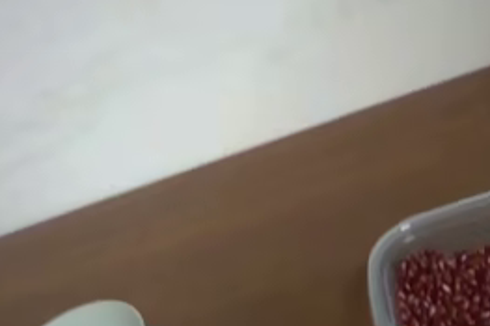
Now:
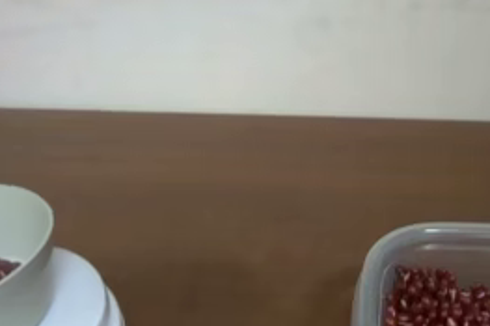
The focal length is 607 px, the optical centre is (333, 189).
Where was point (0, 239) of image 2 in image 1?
out of view
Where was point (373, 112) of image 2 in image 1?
[345, 109]
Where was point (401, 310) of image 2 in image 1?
[407, 291]
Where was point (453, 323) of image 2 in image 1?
[447, 287]
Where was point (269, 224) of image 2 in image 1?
[294, 245]
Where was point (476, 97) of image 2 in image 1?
[425, 65]
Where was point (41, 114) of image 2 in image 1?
[79, 213]
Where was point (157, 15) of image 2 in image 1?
[139, 100]
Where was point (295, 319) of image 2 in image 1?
[339, 317]
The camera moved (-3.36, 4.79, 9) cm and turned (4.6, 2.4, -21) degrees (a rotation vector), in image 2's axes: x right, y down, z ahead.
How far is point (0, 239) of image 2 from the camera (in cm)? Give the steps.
Match in image 1: out of view, so can't triangulate
Depth by eye ~ 33.4 cm
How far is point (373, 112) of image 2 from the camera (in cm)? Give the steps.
Match in image 1: (345, 109)
Lens distortion: small
Without the rotation = (345, 109) rotated by (-4.6, -2.4, 21) degrees = (339, 162)
Shift in y = 162 - 112 = 50 px
Pixels from centre = 162 - 189 = -27 px
Depth = (focal length * move down - pixels from centre * move ahead) / shift = (607 * 4.79 - (-27) * 9) / 50 = (2907.53 - (-243)) / 50 = 3150.53 / 50 = 63.0 cm
